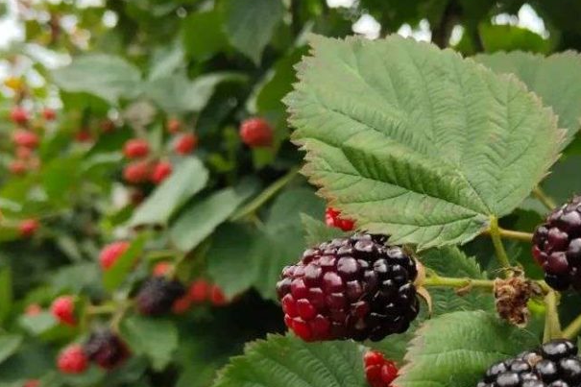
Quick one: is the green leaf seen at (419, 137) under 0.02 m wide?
no
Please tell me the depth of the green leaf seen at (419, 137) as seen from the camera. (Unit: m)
0.193
